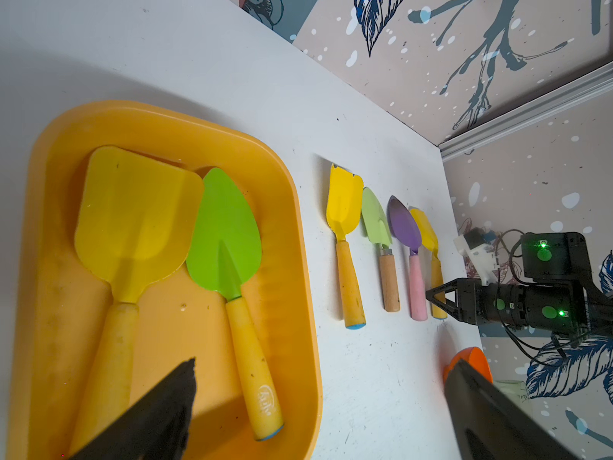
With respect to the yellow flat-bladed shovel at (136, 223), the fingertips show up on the right side of the frame.
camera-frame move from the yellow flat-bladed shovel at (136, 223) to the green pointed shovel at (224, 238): 4.5 cm right, 1.2 cm down and 4.7 cm forward
